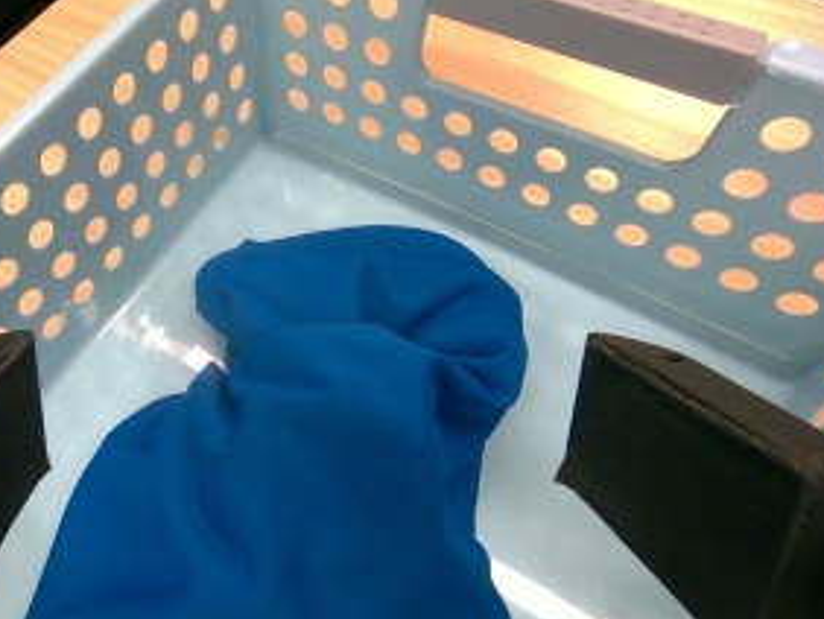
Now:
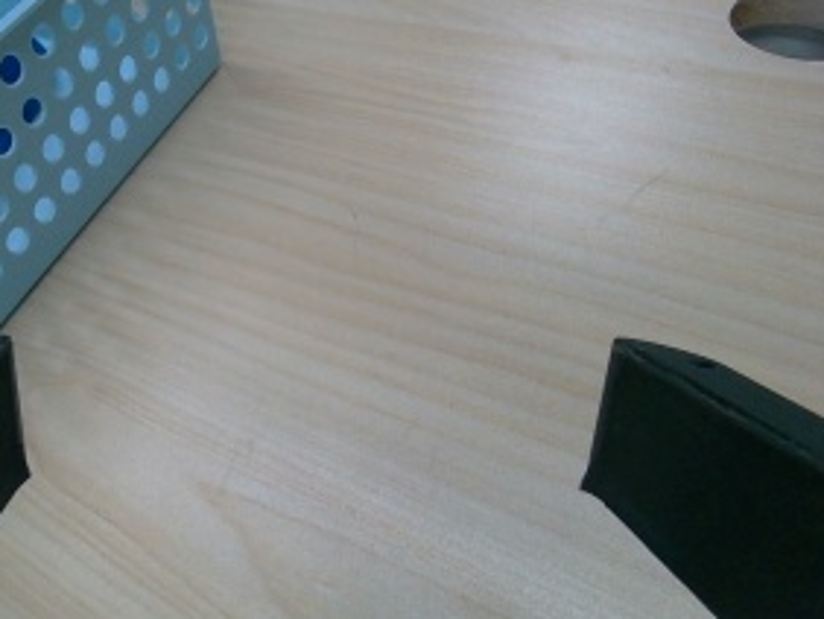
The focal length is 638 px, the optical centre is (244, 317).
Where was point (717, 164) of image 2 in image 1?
out of view
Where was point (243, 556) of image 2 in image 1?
out of view
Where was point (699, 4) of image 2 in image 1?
out of view
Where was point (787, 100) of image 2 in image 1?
out of view
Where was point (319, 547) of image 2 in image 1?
out of view
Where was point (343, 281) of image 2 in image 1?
out of view
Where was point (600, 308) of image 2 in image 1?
out of view
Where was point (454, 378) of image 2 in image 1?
out of view
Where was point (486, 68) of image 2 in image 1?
out of view
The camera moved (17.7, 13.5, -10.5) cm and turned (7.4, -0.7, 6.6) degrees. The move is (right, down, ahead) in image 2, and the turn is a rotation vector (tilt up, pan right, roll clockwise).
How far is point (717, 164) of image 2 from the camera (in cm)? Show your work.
Match in image 1: out of view, so can't triangulate
Depth ≈ 20.6 cm
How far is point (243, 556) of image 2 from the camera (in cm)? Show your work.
Match in image 1: out of view, so can't triangulate
Depth ≈ 16.7 cm
